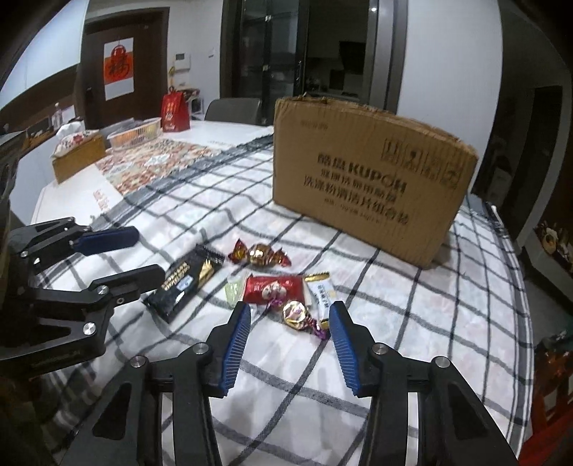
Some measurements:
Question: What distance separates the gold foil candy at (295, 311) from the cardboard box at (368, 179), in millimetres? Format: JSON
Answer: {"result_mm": 151}

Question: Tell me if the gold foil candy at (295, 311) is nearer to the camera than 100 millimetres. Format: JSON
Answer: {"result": false}

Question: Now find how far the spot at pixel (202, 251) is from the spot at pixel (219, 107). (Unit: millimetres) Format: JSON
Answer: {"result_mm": 967}

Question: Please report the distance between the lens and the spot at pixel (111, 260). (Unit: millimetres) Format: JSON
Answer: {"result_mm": 211}

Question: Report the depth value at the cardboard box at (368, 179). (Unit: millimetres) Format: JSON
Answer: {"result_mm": 214}

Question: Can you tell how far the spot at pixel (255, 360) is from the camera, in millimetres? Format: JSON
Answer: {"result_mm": 155}

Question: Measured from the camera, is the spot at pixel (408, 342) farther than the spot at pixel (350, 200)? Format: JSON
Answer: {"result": false}

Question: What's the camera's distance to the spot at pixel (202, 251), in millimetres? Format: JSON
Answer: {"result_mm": 229}

